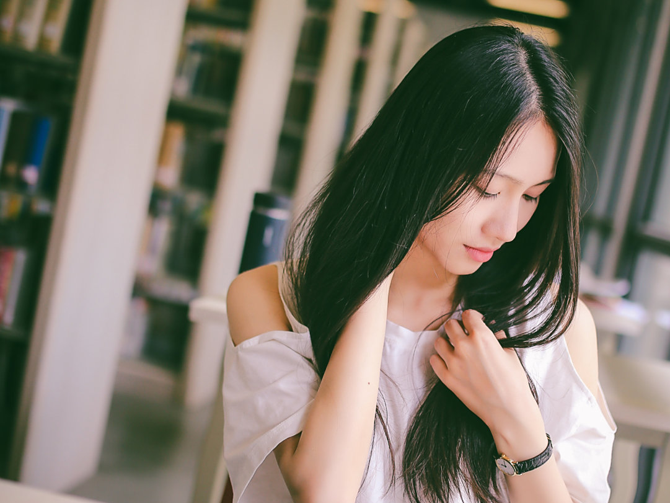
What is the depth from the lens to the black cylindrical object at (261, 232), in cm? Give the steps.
Edges: (271, 191), (256, 267)
Physical size across the view ≈ 17.2 cm
Apparent size = √((271 - 256)² + (267 - 191)²) = 77 px
Focal length ≈ 740 px
Depth = focal length × physical size / apparent size = 740 × 17.2 / 77 = 165.3 cm
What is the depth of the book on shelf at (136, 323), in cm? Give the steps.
Edges: (140, 296), (129, 358)
Physical size across the view ≈ 28.0 cm
Apparent size = √((140 - 129)² + (358 - 296)²) = 63 px
Depth = focal length × physical size / apparent size = 740 × 28.0 / 63 = 328.9 cm
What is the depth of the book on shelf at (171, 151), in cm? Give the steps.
Edges: (176, 121), (166, 189)
Physical size across the view ≈ 28.9 cm
Apparent size = √((176 - 166)² + (189 - 121)²) = 69 px
Depth = focal length × physical size / apparent size = 740 × 28.9 / 69 = 309.9 cm
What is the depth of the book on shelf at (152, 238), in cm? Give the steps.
Edges: (164, 198), (148, 279)
Physical size across the view ≈ 35.5 cm
Apparent size = √((164 - 148)² + (279 - 198)²) = 83 px
Depth = focal length × physical size / apparent size = 740 × 35.5 / 83 = 316.5 cm
